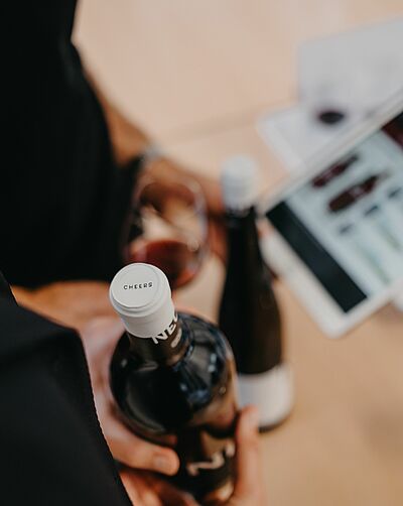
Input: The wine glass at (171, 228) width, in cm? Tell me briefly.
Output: The true width of the wine glass at (171, 228) is 8.1 cm.
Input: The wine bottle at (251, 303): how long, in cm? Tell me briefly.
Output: The longest side of the wine bottle at (251, 303) is approximately 26.0 cm.
